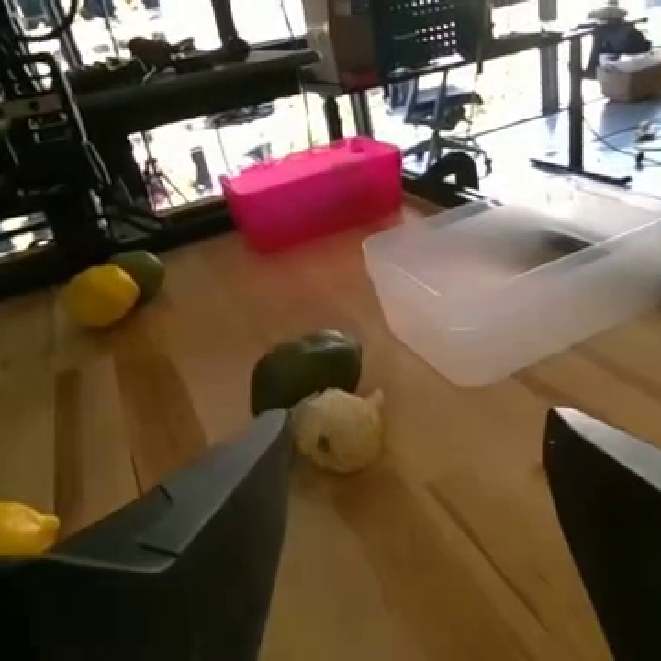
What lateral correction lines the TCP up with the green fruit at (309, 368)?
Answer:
Left: 46 mm.
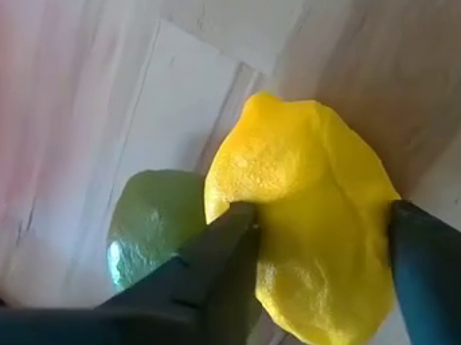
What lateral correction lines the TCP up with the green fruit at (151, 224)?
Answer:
Left: 44 mm.
